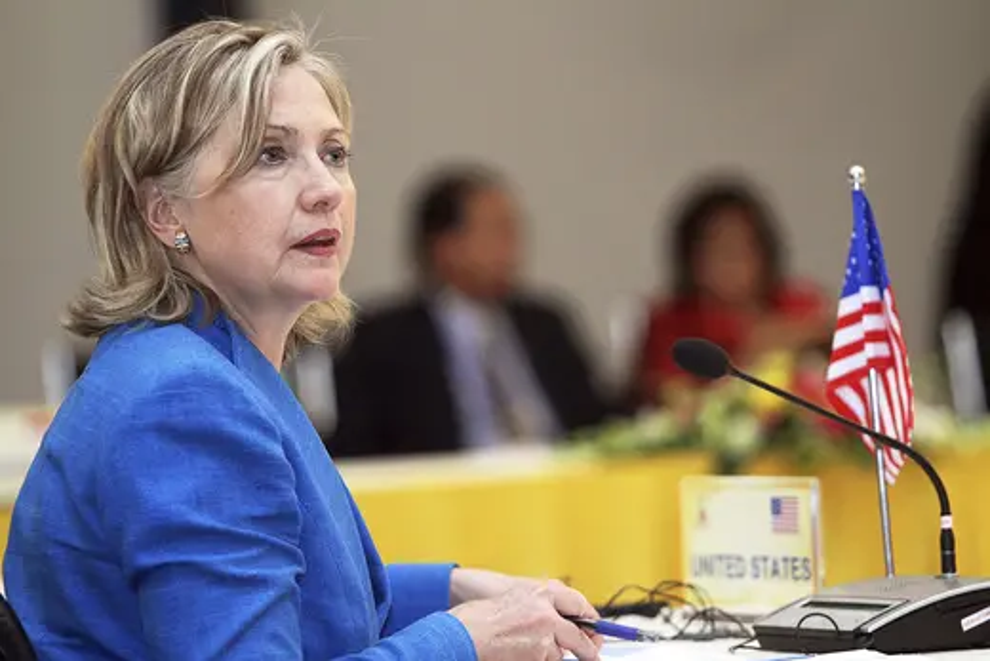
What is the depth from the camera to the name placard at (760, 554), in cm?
535.9
